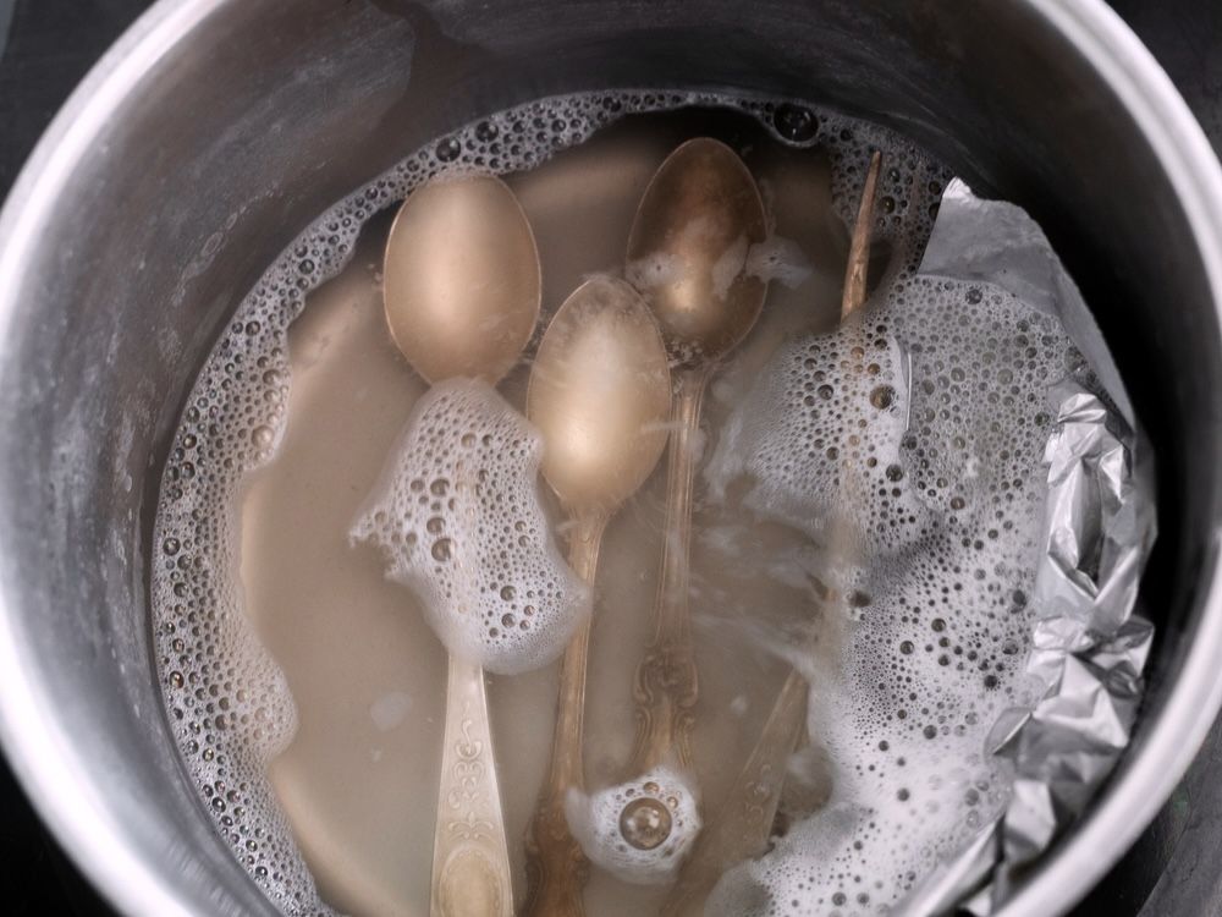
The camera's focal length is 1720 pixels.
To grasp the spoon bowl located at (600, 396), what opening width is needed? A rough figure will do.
around 3 centimetres
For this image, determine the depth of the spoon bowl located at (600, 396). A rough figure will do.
around 35 centimetres
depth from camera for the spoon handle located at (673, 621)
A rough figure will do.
around 34 centimetres
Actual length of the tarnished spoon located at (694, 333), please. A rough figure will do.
around 14 centimetres
